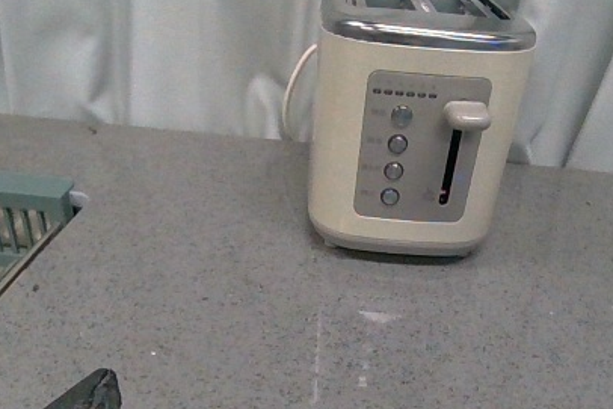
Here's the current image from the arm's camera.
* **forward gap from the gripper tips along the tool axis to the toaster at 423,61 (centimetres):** 33.7
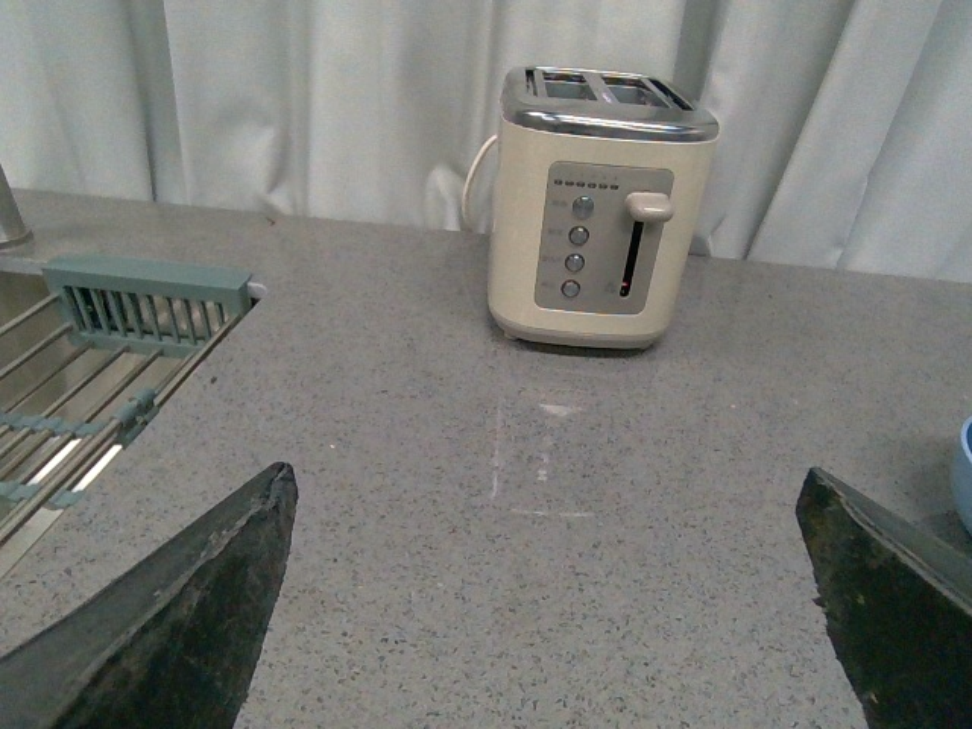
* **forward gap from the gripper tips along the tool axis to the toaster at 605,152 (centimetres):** 33.6
